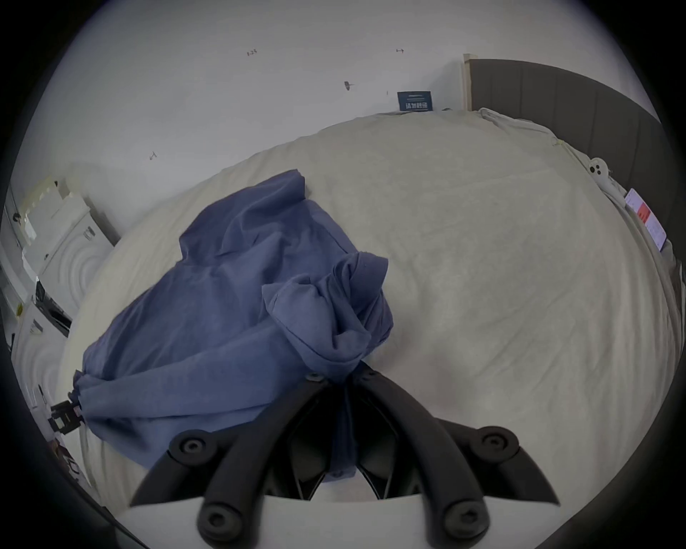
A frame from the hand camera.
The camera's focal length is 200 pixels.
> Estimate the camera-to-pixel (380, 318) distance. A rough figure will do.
123 millimeters
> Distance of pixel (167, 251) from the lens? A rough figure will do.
285 millimeters
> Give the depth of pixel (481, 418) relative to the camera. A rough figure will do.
79 millimeters
